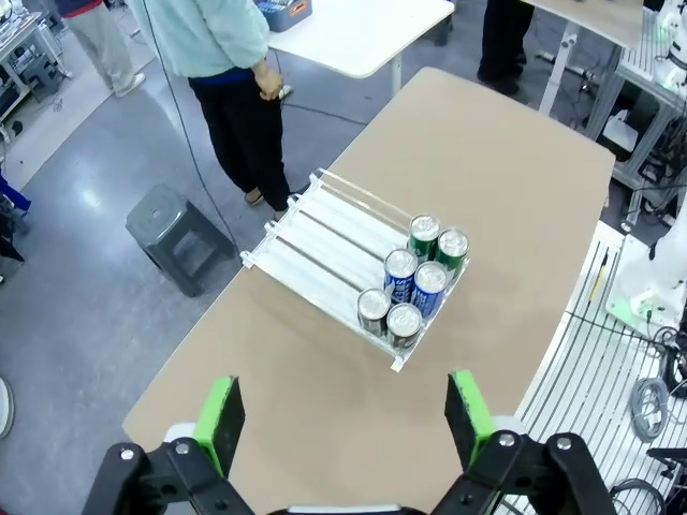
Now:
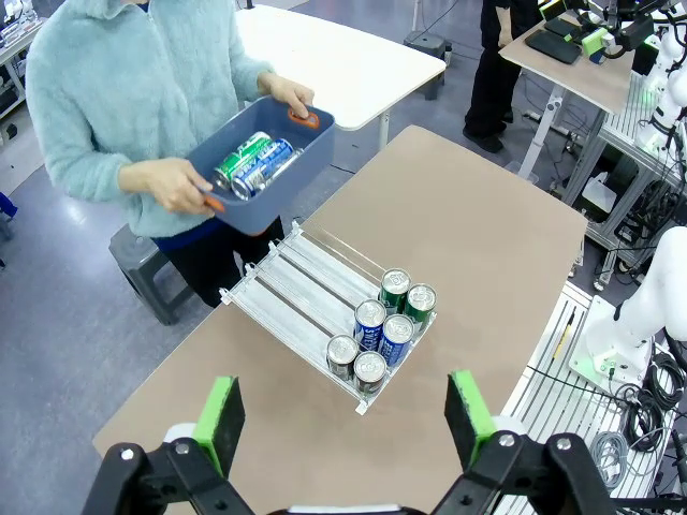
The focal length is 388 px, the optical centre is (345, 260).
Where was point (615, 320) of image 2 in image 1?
[651, 259]
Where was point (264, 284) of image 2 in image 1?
[286, 243]
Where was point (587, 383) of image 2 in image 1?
[625, 327]
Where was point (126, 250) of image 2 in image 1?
[143, 226]
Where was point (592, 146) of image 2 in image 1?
[609, 84]
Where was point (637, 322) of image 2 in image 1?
[672, 261]
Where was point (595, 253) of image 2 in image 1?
[620, 193]
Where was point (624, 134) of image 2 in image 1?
[642, 70]
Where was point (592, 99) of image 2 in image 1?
[607, 34]
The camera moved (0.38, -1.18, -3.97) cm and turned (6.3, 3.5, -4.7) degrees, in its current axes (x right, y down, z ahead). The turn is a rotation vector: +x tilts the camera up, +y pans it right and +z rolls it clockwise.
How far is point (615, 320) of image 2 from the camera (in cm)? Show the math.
Same point in image 1: (651, 259)
Lens distortion: too large to triangulate
Depth: about 76.1 cm
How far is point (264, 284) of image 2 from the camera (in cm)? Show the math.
Same point in image 1: (286, 243)
Lens distortion: small
Without the rotation = (286, 243) rotated by (-6.3, -3.5, 4.7) degrees = (261, 280)
Disparity in y = 280 - 284 = -4 px, too small to triangulate
Depth: about 82.3 cm
